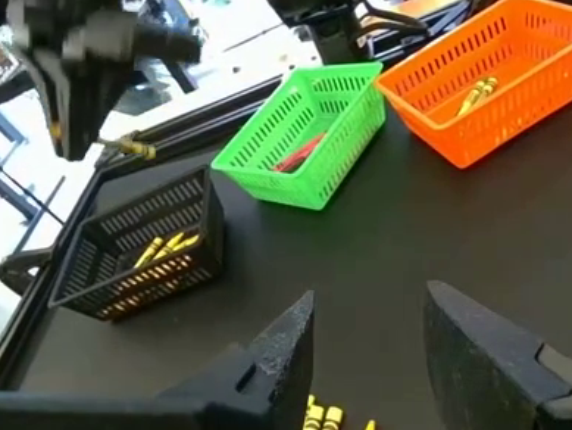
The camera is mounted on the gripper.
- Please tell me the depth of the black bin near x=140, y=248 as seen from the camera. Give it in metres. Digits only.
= 0.504
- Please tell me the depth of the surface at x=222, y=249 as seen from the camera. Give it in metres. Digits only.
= 0.447
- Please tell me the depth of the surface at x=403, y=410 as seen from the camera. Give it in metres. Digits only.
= 0.267
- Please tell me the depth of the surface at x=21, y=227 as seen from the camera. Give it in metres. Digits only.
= 2.857
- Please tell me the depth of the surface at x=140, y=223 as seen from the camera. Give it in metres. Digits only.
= 0.493
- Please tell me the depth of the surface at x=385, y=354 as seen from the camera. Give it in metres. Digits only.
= 0.296
